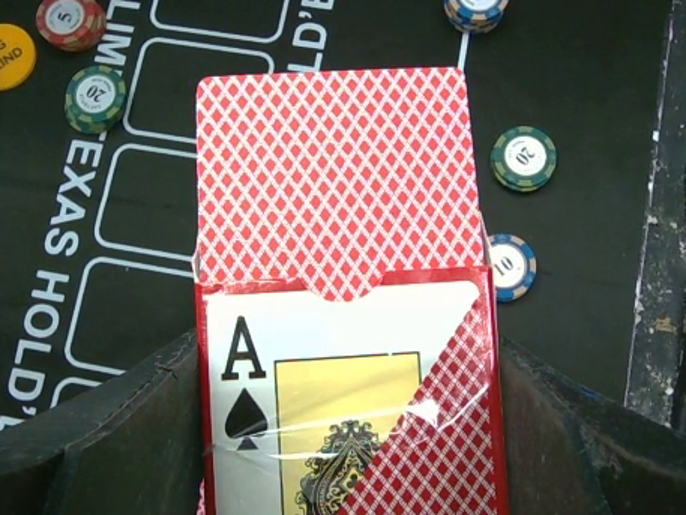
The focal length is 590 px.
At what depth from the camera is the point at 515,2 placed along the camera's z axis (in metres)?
0.40

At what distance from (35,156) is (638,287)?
1.337 ft

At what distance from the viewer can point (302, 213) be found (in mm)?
131

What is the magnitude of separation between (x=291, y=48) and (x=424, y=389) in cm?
33.6

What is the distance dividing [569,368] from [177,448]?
30.7cm

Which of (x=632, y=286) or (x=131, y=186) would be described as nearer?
(x=632, y=286)

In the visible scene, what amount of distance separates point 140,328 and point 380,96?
0.948 ft

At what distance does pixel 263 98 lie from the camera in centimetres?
13.6

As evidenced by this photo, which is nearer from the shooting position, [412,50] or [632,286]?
[632,286]

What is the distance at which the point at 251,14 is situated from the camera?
41.4 centimetres

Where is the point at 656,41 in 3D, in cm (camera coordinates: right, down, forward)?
(21.2, -14.6, 39.2)

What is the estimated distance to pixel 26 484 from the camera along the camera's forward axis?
33mm

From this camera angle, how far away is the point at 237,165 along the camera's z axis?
0.437ft

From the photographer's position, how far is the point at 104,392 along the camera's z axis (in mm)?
100

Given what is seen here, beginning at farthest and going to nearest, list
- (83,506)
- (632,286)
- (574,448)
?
(632,286), (574,448), (83,506)

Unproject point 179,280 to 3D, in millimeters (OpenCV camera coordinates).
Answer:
(-105, 15, 381)

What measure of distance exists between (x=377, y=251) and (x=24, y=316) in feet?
1.10

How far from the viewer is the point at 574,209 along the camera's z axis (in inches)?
14.73

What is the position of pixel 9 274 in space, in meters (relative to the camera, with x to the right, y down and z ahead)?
(-0.219, 0.011, 0.389)

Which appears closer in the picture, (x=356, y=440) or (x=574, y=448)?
(x=574, y=448)

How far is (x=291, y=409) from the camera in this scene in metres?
0.09

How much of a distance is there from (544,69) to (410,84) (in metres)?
0.29

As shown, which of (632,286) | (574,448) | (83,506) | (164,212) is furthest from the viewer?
(164,212)
